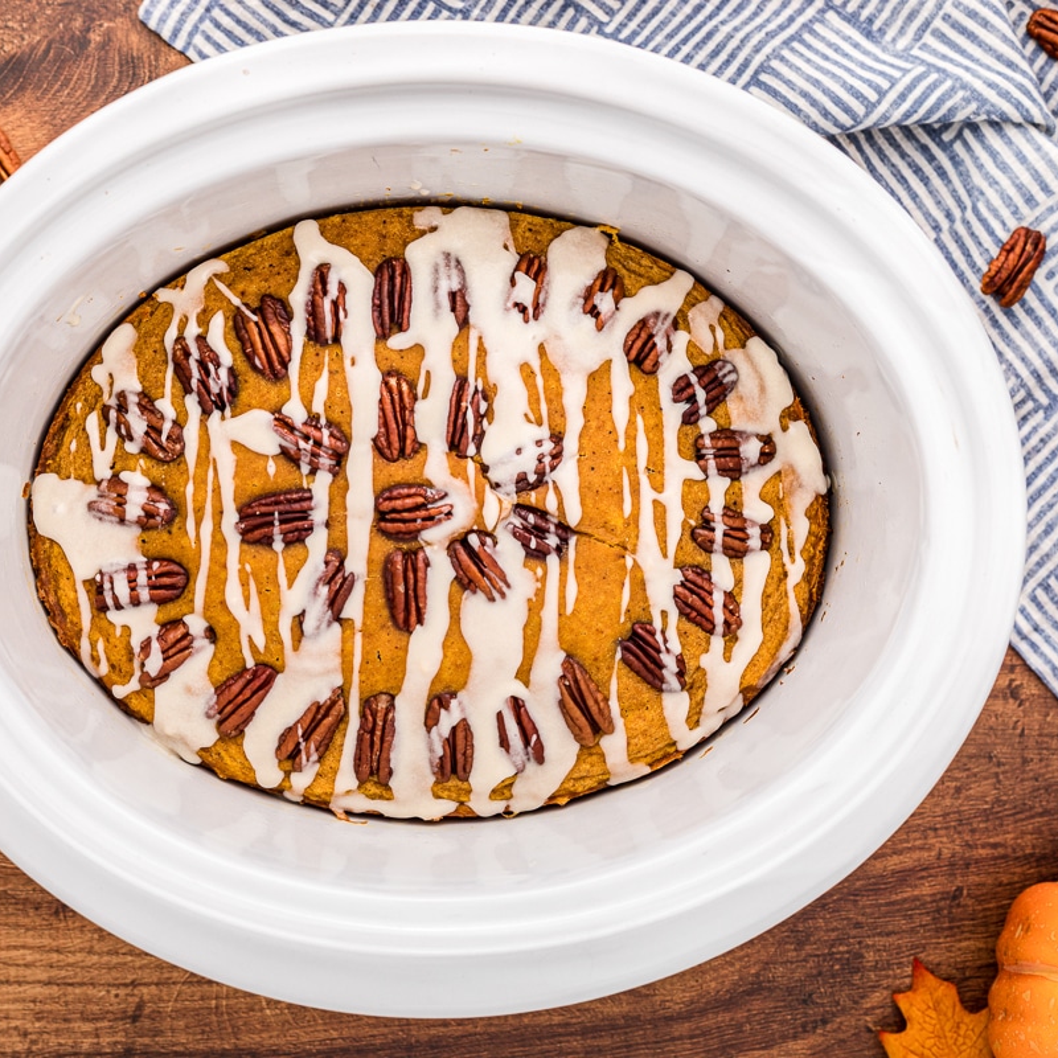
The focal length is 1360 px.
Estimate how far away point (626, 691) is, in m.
0.446
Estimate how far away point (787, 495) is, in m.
0.445
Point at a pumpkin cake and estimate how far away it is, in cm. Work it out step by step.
Location: (429, 511)
Opposite edges: (35, 517), (821, 511)
Size in pixels = √((821 - 35)² + (517 - 511)²) = 786 px
Actual size ≈ 25.5 cm
Distance = focal length × actual size / size in pixels = 1360 × 25.5 / 786 = 44.1 cm
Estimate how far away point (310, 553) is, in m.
0.438
